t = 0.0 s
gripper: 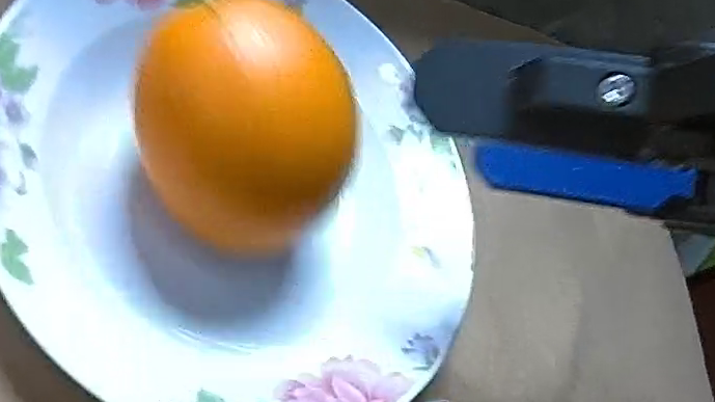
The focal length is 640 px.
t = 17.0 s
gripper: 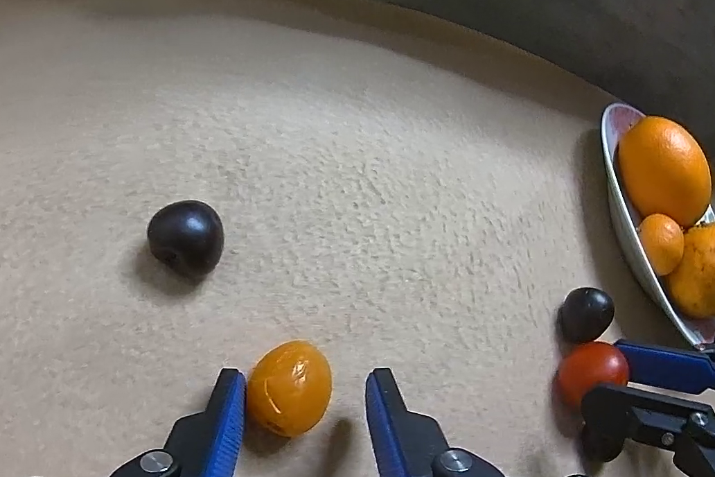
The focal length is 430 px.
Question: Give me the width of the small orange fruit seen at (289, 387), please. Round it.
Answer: 1 in wide.

